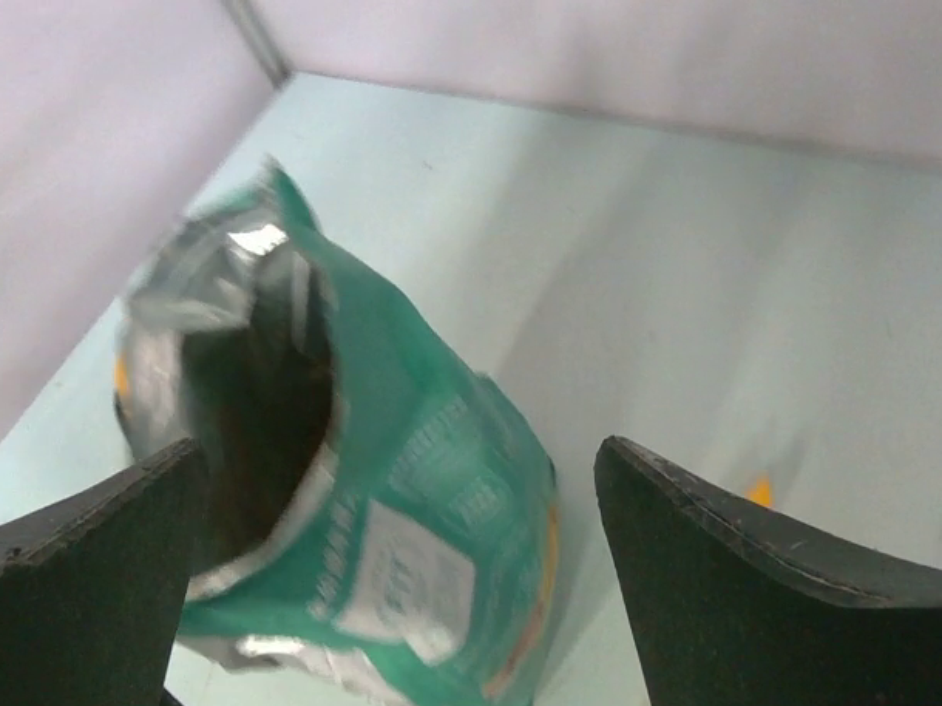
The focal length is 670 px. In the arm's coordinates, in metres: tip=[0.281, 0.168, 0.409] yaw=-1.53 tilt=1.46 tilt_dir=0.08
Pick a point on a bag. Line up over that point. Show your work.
Bag: pixel (377, 555)
Spot straight below the gripper: (592, 684)
Offset right in the picture ≈ -0.049 m
Offset up in the picture ≈ 0.013 m
Picture right, in the arm's axes = (cos(yaw), sin(yaw)) = (cos(-1.53), sin(-1.53)) = (0.041, -0.999)
Picture up, in the arm's axes = (-sin(yaw), cos(yaw)) = (0.999, 0.041)
Move = offset right × picture right + offset up × picture up = -0.049 × (0.041, -0.999) + 0.013 × (0.999, 0.041) = (0.011, 0.049) m
Goal = tip + move = (0.281, 0.168) + (0.011, 0.049) = (0.292, 0.217) m
Distance to move = √(0.011² + 0.049²) = 0.050 m
Lined up before moving (within 0.02 m)? 0.050 ≥ 0.02, so no
